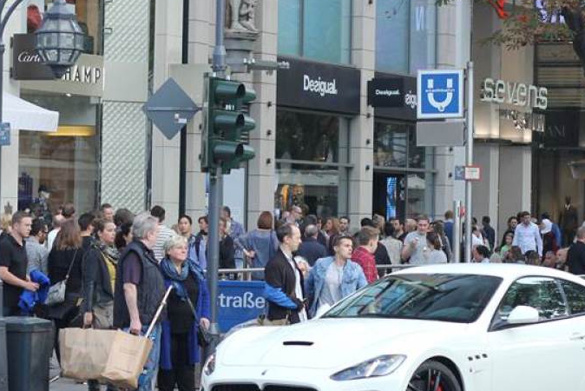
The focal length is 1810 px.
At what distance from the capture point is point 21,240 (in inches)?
762

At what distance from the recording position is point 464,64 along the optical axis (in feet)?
139

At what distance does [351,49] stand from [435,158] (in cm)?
478

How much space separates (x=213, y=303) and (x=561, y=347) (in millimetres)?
4568

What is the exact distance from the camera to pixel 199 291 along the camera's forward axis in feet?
54.0

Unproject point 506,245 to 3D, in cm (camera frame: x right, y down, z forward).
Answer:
(431, 101, 3636)

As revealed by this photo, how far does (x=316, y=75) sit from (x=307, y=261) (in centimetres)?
1425

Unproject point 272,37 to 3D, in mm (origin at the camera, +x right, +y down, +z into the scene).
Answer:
(-387, -2994, 34473)

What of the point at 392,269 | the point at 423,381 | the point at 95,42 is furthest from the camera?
the point at 95,42

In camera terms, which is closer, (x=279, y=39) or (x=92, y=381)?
(x=92, y=381)

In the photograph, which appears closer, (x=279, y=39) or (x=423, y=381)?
(x=423, y=381)

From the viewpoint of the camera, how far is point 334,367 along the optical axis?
41.9ft

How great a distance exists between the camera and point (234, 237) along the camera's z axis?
24.2 metres

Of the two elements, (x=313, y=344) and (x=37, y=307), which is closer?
(x=313, y=344)

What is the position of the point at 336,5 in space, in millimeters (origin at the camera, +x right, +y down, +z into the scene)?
(907, -3925, 37484)

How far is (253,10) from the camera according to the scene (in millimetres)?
33609

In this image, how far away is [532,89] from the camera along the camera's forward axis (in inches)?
1782

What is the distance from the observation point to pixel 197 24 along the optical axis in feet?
108

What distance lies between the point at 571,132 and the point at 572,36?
2209 cm

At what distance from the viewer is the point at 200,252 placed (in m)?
23.3

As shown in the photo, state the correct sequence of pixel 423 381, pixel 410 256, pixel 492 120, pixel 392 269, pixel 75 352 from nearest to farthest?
pixel 423 381 < pixel 75 352 < pixel 392 269 < pixel 410 256 < pixel 492 120

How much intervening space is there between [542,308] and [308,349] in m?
2.35

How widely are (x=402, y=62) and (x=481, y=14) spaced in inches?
220
